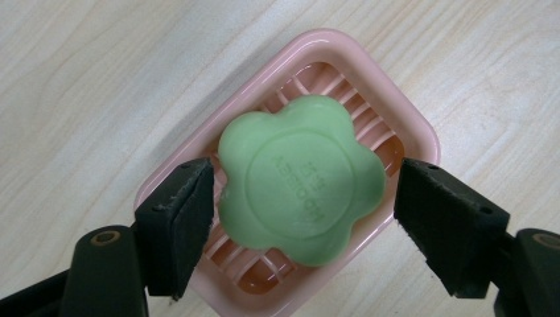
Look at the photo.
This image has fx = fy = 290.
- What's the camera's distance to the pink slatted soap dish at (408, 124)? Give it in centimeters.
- 12.1 centimeters.
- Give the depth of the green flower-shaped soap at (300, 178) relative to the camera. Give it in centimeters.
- 10.1 centimeters.
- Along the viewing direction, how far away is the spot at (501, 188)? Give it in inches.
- 6.2 inches.
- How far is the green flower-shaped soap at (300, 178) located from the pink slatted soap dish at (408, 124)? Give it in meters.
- 0.056 meters.
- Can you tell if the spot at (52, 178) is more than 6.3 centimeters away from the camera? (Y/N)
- Y.
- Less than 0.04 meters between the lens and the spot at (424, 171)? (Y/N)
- N.
